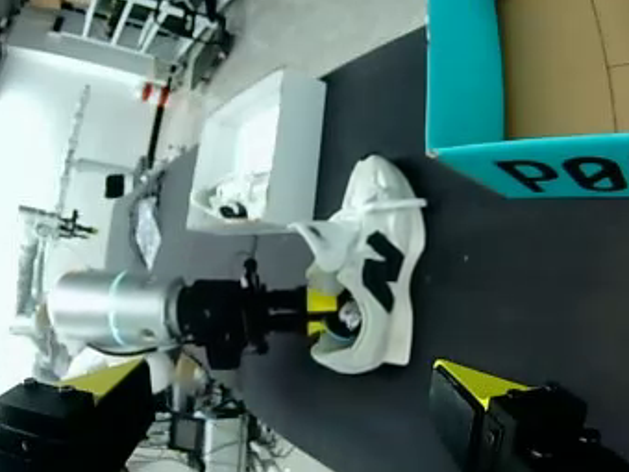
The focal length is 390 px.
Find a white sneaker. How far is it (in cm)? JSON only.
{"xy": [367, 247], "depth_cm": 46.4}
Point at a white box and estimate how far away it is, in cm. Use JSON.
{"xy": [287, 117], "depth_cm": 66.7}
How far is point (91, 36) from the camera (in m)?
4.22
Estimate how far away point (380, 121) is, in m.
0.59
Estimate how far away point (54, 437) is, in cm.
7.0
